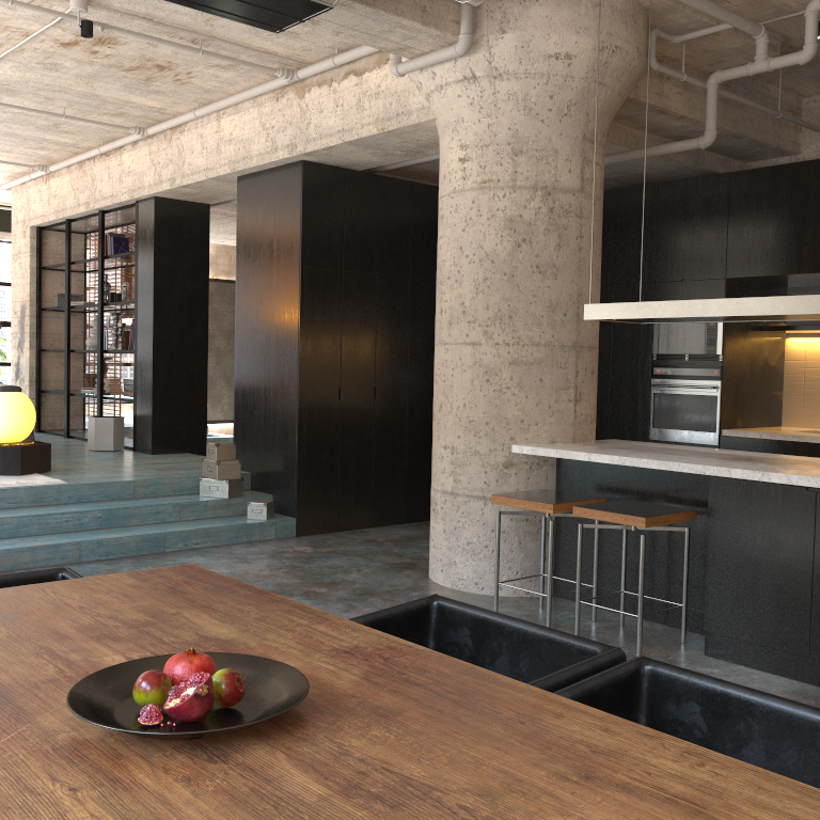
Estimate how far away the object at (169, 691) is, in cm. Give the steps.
Edge pixels: (132, 690), (213, 690)
Physical size ~ 15.1 cm
Size in pixels = 213 - 132 = 81 px
Focal length ~ 950 px
Distance = focal length * physical size / size in pixels = 950 * 15.1 / 81 = 177.1 cm
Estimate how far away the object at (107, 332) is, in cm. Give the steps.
Edge pixels: (107, 314), (109, 349)
Physical size ~ 42.9 cm
Size in pixels = sqrt((109 - 107)**2 + (349 - 314)**2) = 35 px
Distance = focal length * physical size / size in pixels = 950 * 42.9 / 35 = 1164.4 cm
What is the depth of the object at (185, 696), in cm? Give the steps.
Edge pixels: (164, 703), (213, 703)
Physical size ~ 8.8 cm
Size in pixels = 213 - 164 = 49 px
Distance = focal length * physical size / size in pixels = 950 * 8.8 / 49 = 170.6 cm
